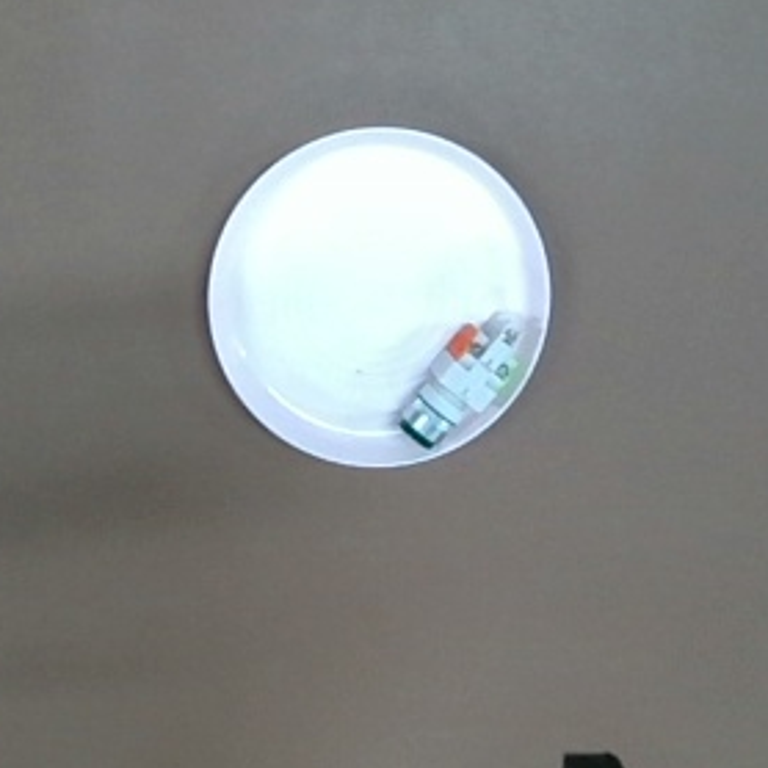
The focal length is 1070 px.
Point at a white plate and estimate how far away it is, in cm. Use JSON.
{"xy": [382, 238], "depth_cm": 58.5}
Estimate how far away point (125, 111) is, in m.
0.570
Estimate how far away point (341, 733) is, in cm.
65.1
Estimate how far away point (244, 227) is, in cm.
57.6
